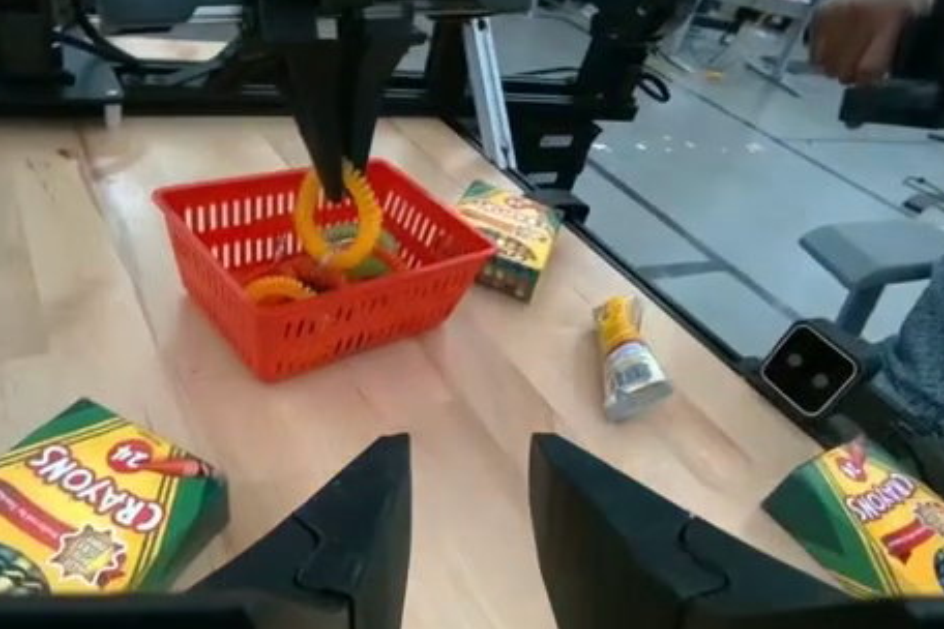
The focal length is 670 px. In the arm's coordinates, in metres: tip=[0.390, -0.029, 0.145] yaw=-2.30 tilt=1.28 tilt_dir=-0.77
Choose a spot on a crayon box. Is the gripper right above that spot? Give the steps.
Crayon box: pixel (893, 541)
Going straight down, the gripper lands: below the picture
Gap right in the picture ≈ 0.229 m
Gap up in the picture ≈ 0.116 m
Picture right, in the arm's axes = (cos(yaw), sin(yaw)) = (cos(-2.30), sin(-2.30)) = (-0.666, -0.746)
Picture up, in the arm's axes = (-sin(yaw), cos(yaw)) = (0.746, -0.666)
Move = gap right × picture right + gap up × picture up = 0.229 × (-0.666, -0.746) + 0.116 × (0.746, -0.666) = (-0.066, -0.248) m
Goal = tip + move = (0.390, -0.029) + (-0.066, -0.248) = (0.324, -0.277) m
Distance to move = √((-0.066)² + (-0.248)²) = 0.257 m
Lined up (within 0.02 m)? 0.257 ≥ 0.02, so no
